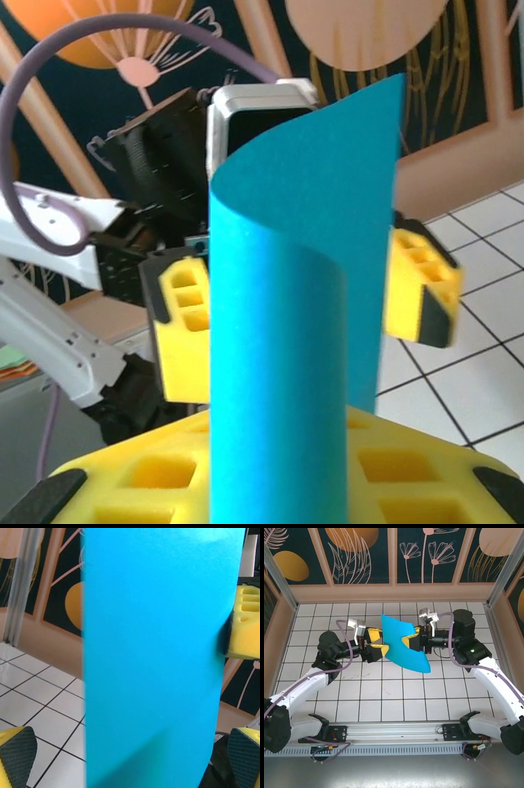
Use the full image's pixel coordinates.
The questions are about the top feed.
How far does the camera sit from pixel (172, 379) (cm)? Looks like 16 cm.
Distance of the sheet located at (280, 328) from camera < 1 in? No.
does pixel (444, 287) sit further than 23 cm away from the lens No.
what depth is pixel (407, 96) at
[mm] About 718 mm from the camera.
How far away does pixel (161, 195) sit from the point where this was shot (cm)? Roughly 28 cm from the viewpoint.
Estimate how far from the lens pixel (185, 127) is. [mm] Pixel (185, 127) sits about 258 mm away.
